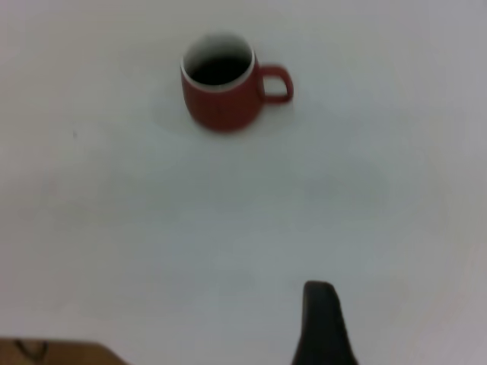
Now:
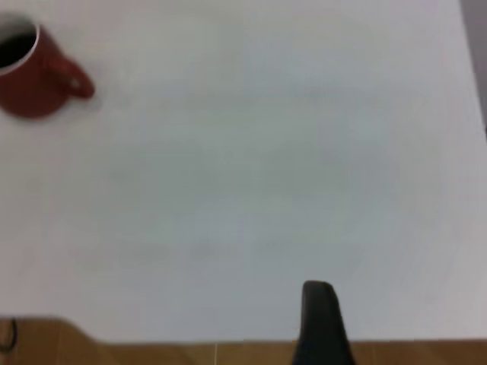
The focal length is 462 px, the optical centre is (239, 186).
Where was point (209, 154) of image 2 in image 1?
[246, 194]
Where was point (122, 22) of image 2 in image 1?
[165, 64]
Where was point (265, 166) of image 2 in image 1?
[302, 207]
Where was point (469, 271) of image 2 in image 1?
out of view
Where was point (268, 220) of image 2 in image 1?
[304, 262]
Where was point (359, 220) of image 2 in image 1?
[398, 266]
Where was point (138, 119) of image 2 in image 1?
[178, 157]
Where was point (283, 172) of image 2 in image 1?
[320, 213]
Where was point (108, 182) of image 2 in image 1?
[146, 219]
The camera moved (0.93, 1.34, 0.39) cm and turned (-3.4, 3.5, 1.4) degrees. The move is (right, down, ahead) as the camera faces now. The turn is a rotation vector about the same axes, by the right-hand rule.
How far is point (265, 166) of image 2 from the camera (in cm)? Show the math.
Match in image 1: (302, 207)
Lens distortion: small
Without the rotation = (302, 207) rotated by (3.4, -3.5, -1.4) degrees = (274, 178)
Shift in y = 178 - 166 = 12 px
Pixels from centre = 178 - 186 = -8 px
Depth = (focal length · move down - pixels from centre · move ahead) / shift = (462 · 1.34 - (-8) · 0.39) / 12 = (619.08 - (-3.12)) / 12 = 622.2 / 12 = 51.9 cm
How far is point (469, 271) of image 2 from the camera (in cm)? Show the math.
Match in image 1: out of view, so can't triangulate
Estimated depth ≈ 48.1 cm
